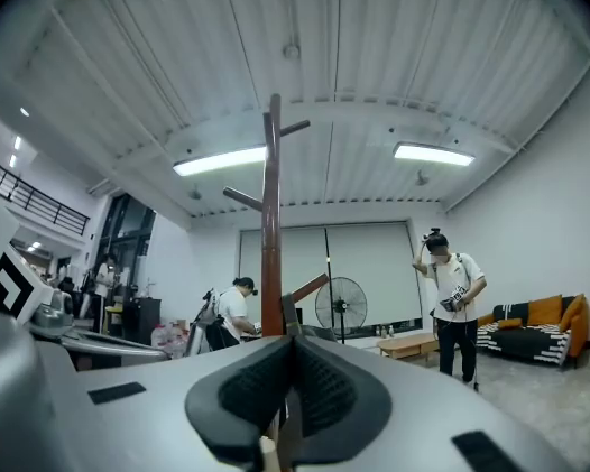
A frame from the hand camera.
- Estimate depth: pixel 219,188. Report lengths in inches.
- 128 in
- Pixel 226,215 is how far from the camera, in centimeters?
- 411 cm
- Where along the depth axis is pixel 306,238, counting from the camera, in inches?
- 158 in
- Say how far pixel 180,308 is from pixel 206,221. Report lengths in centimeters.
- 230 cm
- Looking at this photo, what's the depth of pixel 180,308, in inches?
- 135 in
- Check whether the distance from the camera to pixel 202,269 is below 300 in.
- Yes
